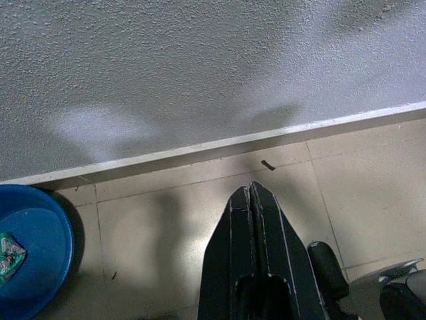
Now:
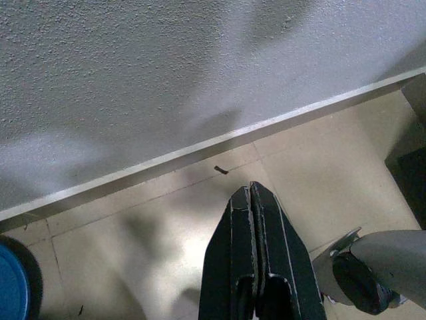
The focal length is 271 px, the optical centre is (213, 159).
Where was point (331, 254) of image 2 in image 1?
[379, 280]
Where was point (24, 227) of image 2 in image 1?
[76, 188]
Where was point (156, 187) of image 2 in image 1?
[200, 172]
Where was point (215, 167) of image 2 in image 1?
[262, 161]
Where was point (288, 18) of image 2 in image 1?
[387, 7]
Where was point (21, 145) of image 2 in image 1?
[85, 112]
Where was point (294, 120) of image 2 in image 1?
[357, 124]
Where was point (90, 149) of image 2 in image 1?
[146, 125]
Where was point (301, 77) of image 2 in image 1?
[379, 78]
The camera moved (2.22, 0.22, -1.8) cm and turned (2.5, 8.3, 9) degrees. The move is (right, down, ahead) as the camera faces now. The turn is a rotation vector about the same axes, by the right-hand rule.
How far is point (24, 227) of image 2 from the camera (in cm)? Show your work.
Match in image 1: (76, 188)
Lens distortion: small
Without the rotation = (76, 188) rotated by (-2.5, -8.3, -9) degrees = (29, 230)
Parallax in x = 29 - 24 = 5 px, too small to triangulate
Depth by eye: about 62.7 cm
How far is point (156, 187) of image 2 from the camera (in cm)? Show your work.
Match in image 1: (200, 172)
Lens distortion: small
Without the rotation = (200, 172) rotated by (-2.5, -8.3, -9) degrees = (163, 189)
Parallax in x = 163 - 156 = 7 px, too small to triangulate
Depth by eye: about 70.8 cm
